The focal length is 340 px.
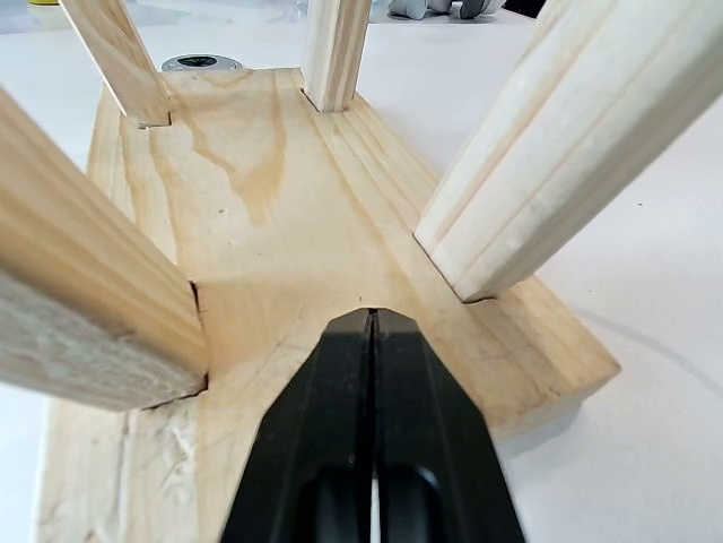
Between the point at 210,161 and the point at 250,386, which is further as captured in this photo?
the point at 210,161

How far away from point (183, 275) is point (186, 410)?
4.3 cm

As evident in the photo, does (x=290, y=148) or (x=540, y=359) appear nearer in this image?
(x=540, y=359)

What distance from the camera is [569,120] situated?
8.3 cm

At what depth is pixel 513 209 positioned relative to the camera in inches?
4.03

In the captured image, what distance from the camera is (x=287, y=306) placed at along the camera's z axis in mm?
111

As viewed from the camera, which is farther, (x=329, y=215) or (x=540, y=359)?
(x=329, y=215)

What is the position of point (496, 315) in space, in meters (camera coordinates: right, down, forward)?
(0.043, 0.006, 0.116)

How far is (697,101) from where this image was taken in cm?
7.5

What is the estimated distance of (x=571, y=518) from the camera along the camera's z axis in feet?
0.363

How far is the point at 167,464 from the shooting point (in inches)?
3.14

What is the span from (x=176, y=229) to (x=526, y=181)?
122mm

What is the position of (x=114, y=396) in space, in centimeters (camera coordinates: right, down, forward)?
(-5.9, 2.3, 7.9)

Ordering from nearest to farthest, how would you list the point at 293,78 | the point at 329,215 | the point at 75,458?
the point at 75,458 → the point at 329,215 → the point at 293,78

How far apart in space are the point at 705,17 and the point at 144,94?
22.1 cm

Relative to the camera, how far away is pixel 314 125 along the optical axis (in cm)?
20.1

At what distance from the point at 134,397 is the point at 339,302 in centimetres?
6.1

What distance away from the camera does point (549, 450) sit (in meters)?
0.125

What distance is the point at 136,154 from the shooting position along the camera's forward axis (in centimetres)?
16.1

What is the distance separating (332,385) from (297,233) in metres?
0.085

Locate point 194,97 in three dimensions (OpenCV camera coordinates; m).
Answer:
(-0.105, -0.119, 0.207)

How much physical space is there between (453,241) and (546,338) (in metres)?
0.044

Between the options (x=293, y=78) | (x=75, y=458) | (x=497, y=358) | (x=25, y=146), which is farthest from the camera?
(x=293, y=78)
